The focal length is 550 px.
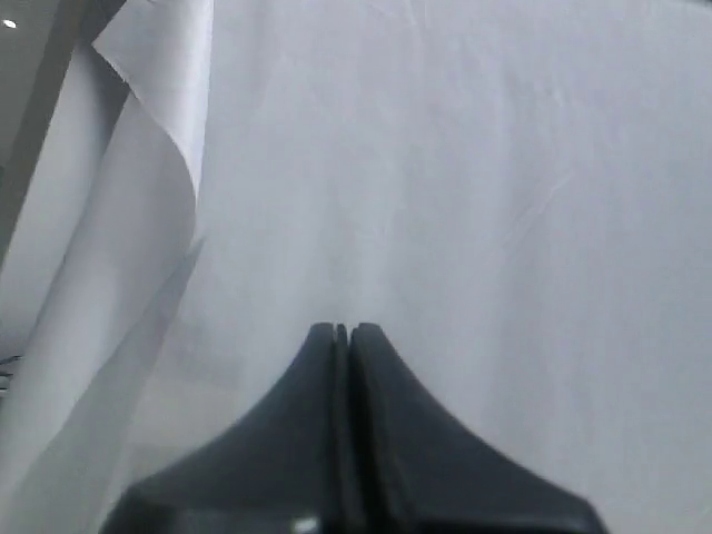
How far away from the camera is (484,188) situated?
76.3 cm

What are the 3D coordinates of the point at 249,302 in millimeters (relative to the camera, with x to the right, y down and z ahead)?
(-132, 75, 689)

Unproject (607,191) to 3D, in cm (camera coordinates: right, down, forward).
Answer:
(36.1, -7.2, 78.6)

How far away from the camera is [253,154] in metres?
0.722

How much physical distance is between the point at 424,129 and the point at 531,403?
1.291 feet

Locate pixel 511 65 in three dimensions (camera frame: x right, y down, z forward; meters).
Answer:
(0.229, -0.259, 0.803)

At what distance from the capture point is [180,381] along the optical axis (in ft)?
2.167

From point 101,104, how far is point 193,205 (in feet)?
0.888

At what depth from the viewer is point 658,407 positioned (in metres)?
0.738

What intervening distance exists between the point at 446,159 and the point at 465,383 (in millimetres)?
303

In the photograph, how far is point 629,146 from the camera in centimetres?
80.6

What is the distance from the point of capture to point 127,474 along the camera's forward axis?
636 mm

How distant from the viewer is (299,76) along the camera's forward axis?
2.476 feet

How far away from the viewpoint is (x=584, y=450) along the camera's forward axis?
0.715m

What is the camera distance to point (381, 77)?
0.772 meters

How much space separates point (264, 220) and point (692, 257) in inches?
23.55

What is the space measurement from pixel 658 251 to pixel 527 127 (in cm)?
25.1

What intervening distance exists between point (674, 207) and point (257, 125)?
603 mm
